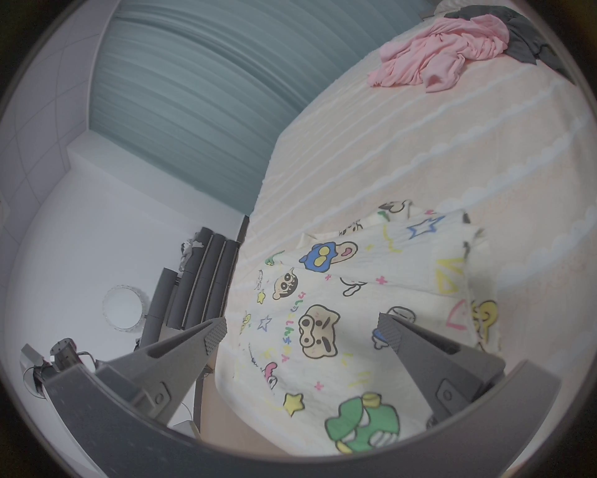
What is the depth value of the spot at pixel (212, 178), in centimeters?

179.8cm

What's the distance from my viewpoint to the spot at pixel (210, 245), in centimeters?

176.2cm

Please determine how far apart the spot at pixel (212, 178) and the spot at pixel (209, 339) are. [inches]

85.5in

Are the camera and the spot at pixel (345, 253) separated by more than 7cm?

Yes

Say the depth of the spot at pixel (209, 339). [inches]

2.8in

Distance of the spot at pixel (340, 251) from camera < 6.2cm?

No

